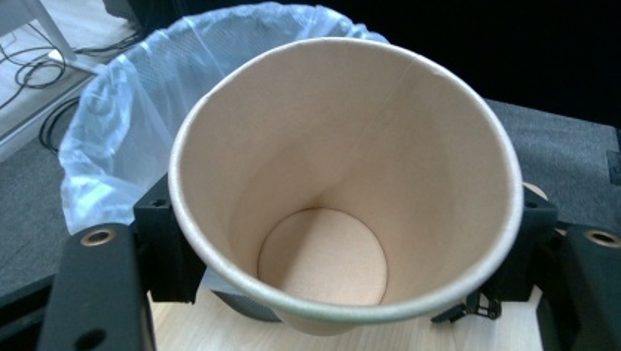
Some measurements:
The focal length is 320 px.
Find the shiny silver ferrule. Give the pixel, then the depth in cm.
The camera can't see the shiny silver ferrule from here.
Distance of the spot at pixel (492, 326) from the lens? Roughly is fine.
Close to 39 cm.
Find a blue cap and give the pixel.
This image doesn't seem to have a blue cap in it.
Which object, the cup near (343, 176) or the spot at pixel (3, 101), has more distance to the camera?
The more distant is the spot at pixel (3, 101).
